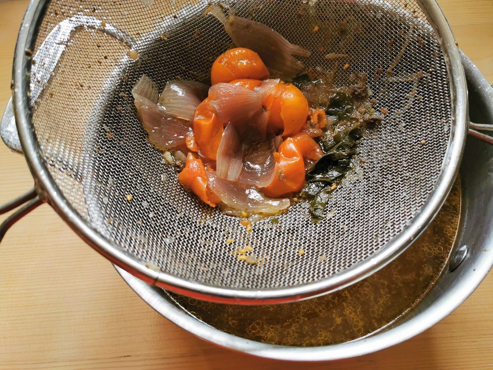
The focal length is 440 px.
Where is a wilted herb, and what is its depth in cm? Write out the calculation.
Location: (336, 141)
Opposite edges: (315, 221), (360, 75)
Size in the image = sqrt((360 - 315)^2 + (221 - 75)^2) = 153 px
Physical size ≈ 7.1 cm
Distance = focal length * physical size / size in the image = 440 * 7.1 / 153 = 20.4 cm
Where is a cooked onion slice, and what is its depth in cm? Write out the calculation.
Location: (263, 43)
Opposite edges: (211, 9), (301, 69)
Size in the image = sqrt((301 - 211)^2 + (69 - 9)^2) = 108 px
Physical size ≈ 5.2 cm
Distance = focal length * physical size / size in the image = 440 * 5.2 / 108 = 21.2 cm
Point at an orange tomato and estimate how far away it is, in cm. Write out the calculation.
Location: (207, 130)
Opposite edges: (202, 101), (211, 158)
Size in the image = sqrt((211 - 202)^2 + (158 - 101)^2) = 58 px
Physical size ≈ 2.6 cm
Distance = focal length * physical size / size in the image = 440 * 2.6 / 58 = 19.7 cm
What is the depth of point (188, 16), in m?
0.211
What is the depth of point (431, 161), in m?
0.181
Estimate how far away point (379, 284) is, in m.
0.189
